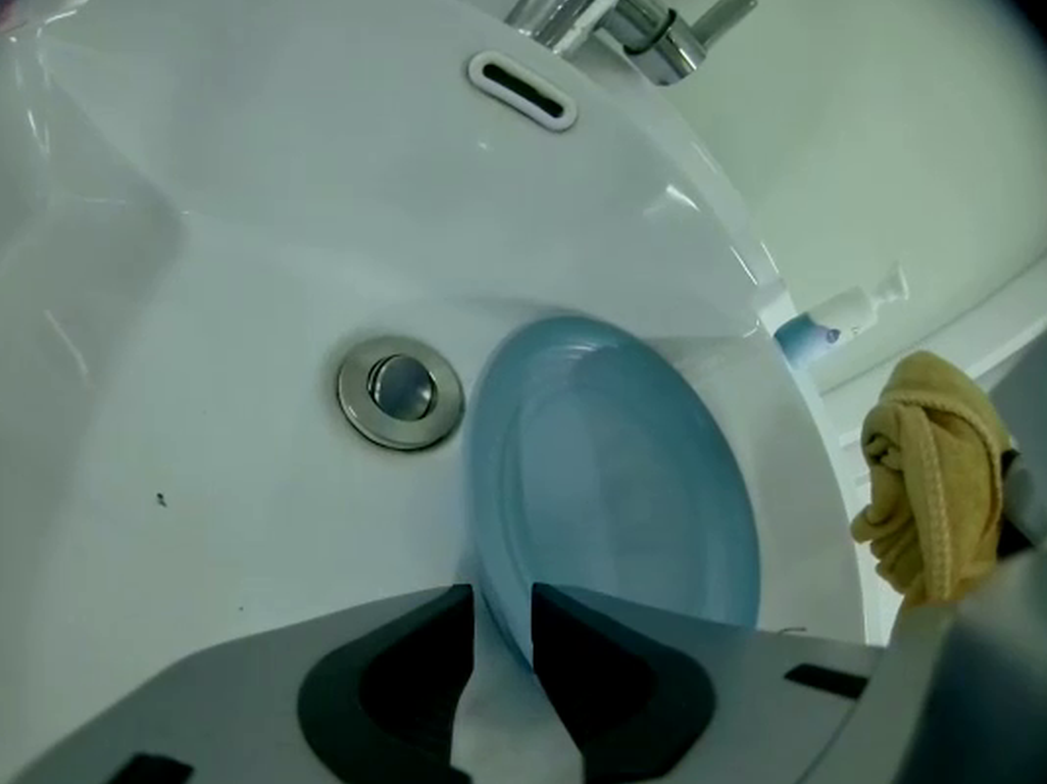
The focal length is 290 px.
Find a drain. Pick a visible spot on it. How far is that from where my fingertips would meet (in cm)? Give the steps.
Where the fingertips would meet: at (518, 573), depth: about 11.0 cm
Drain: at (398, 391), depth: about 13.6 cm
Forward = object depth - fingertip depth = 13.6 - 11.0 = 2.6 cm
Right of the fingertips: about -5.5 cm
Down from the fingertips: about -7.6 cm
Distance = sqrt(forward^2 + right^2 + down^2) = sqrt(2.6^2 + (-5.5)^2 + (-7.6)^2) = 9.7 cm
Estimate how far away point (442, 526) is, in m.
0.126
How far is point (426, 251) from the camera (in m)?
0.142
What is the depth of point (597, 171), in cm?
11.8
